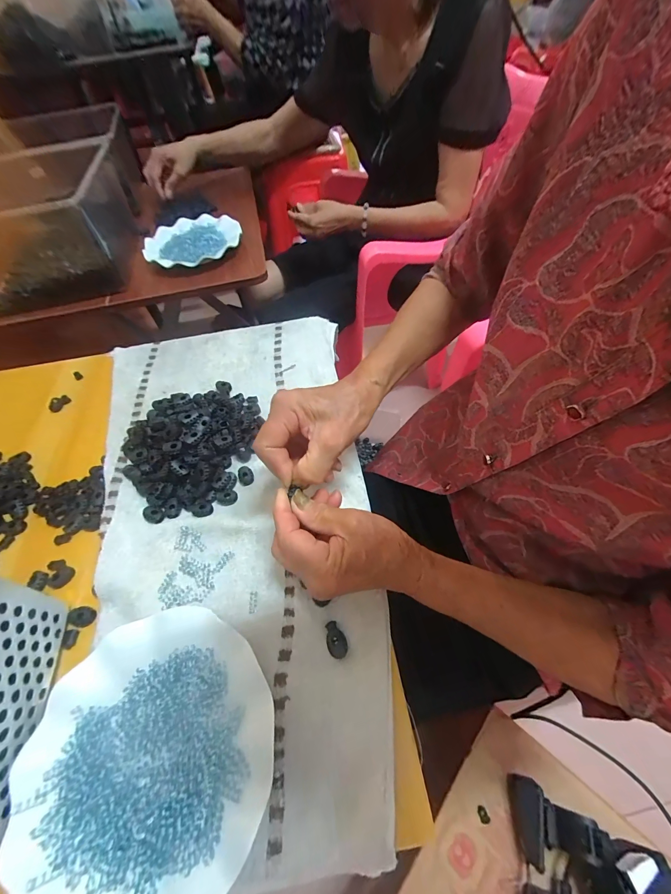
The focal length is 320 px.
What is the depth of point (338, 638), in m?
0.281
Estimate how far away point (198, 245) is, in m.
0.614
